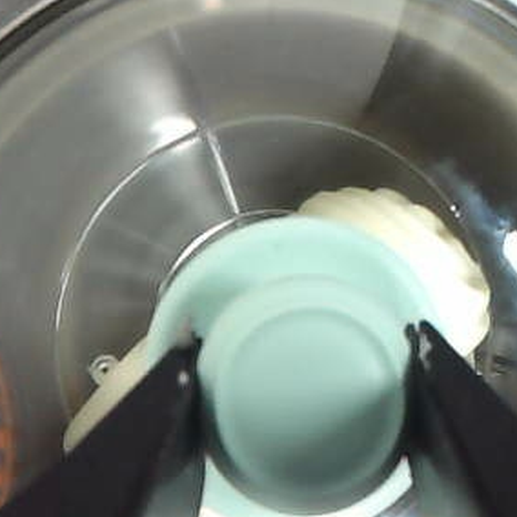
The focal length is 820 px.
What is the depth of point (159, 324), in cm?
12.3
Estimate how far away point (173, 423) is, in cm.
9.6
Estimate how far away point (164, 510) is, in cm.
9.7
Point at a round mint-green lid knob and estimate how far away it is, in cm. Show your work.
Location: (303, 357)
Edge pixels: (304, 277), (304, 512)
Size in pixels = 512 - 277 = 235 px
Actual size ≈ 2.9 cm
Distance from the camera = focal length · actual size / size in pixels = 820 · 2.9 / 235 = 10.1 cm
